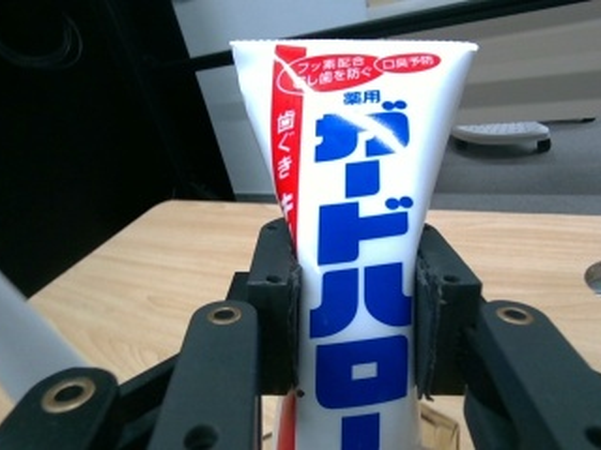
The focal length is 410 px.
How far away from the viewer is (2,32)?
104.8 cm

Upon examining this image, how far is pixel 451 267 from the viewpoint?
3.05 inches

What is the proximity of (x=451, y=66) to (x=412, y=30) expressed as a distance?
3.091 ft

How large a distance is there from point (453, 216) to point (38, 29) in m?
1.24

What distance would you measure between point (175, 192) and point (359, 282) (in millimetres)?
1521

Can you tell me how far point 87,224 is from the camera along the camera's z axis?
1.27m

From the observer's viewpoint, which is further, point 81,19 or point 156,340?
point 81,19

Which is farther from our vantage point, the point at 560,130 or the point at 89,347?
the point at 560,130

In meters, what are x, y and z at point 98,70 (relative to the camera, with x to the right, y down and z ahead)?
(-0.621, -0.478, 1.263)

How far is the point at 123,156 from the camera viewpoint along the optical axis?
1359 mm

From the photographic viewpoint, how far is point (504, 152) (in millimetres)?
1615

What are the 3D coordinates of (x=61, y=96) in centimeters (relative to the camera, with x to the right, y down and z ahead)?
(-68.5, -36.9, 117.7)

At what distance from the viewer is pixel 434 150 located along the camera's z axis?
83 mm

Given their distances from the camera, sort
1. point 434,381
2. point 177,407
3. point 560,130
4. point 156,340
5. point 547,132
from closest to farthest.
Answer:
point 177,407 < point 434,381 < point 156,340 < point 547,132 < point 560,130

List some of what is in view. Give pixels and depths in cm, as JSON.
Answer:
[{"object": "single toothpaste tube", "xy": [354, 216], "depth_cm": 8.2}]

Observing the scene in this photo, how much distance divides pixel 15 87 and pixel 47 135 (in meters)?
0.14

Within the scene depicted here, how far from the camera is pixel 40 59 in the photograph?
1.12 meters

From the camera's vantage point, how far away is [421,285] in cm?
8.0
